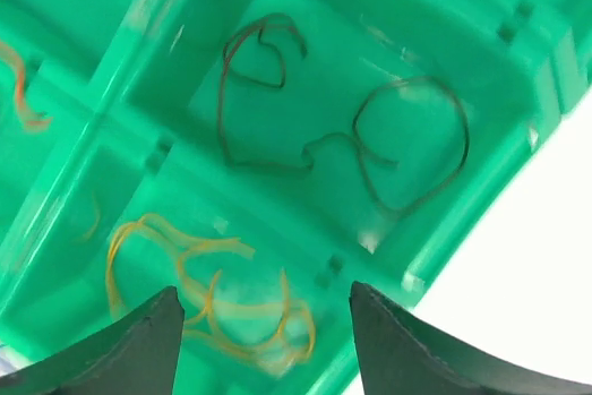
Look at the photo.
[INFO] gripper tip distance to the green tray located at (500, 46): 13.1 cm.
